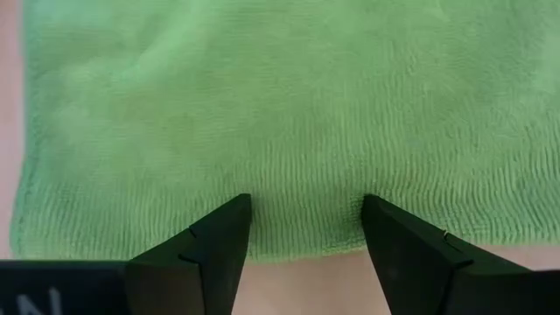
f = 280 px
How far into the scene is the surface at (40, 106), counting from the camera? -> 126 mm
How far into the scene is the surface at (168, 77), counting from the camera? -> 122 mm
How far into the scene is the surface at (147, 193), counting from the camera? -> 119 mm
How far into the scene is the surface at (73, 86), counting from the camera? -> 125 mm
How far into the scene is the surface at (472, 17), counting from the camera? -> 112 mm
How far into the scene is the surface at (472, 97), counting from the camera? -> 110 mm
